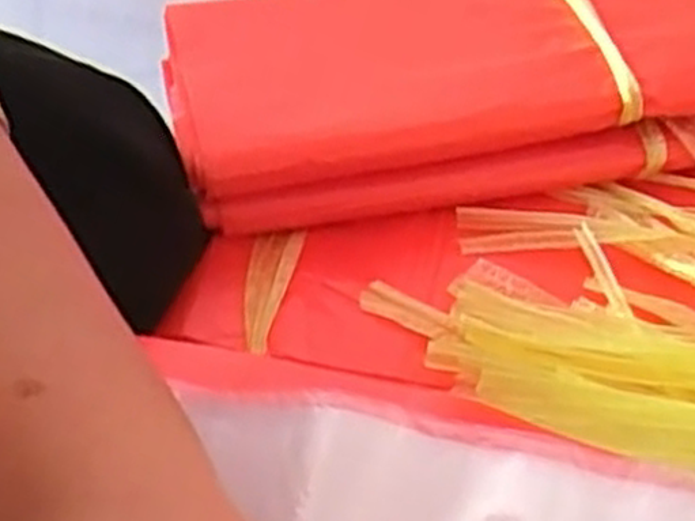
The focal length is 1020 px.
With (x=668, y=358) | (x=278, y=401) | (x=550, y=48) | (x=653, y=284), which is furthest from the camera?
(x=550, y=48)

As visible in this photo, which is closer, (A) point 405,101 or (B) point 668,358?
(B) point 668,358

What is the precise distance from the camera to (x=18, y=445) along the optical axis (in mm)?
198

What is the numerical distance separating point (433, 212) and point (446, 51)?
7.2 cm

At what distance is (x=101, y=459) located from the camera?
0.633 ft

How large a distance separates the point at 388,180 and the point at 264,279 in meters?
0.07

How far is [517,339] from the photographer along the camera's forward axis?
0.37m

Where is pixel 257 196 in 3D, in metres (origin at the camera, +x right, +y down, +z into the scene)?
(-0.036, -0.026, 0.418)

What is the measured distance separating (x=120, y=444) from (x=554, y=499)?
0.10 m

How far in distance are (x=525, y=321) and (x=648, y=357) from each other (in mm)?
45

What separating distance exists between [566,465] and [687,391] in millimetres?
138

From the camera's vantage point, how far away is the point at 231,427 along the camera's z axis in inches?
9.75

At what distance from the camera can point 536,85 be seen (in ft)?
1.43

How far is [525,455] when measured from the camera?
237 mm

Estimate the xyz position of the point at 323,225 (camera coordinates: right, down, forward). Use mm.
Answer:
(-10, -15, 438)

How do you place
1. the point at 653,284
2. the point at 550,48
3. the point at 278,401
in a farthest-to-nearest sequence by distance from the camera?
the point at 550,48
the point at 653,284
the point at 278,401

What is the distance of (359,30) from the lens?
1.455 feet

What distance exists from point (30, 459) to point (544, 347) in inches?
8.36

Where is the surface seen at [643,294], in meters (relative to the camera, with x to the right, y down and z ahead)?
(0.118, 0.014, 0.402)

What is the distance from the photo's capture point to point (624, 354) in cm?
35.9

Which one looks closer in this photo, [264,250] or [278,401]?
[278,401]

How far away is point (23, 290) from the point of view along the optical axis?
22.6 cm
